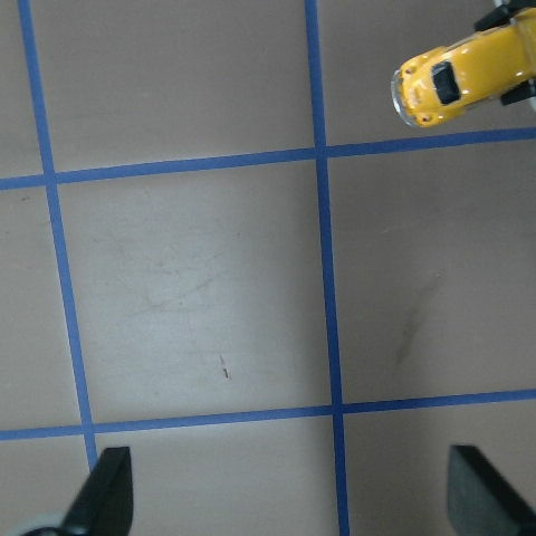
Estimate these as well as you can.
Question: Q: how far are the fingertips from the car at (444, 80)? Round it. Use a full sentence.
Answer: From the fingertips, the distance to the car at (444, 80) comes to 25cm.

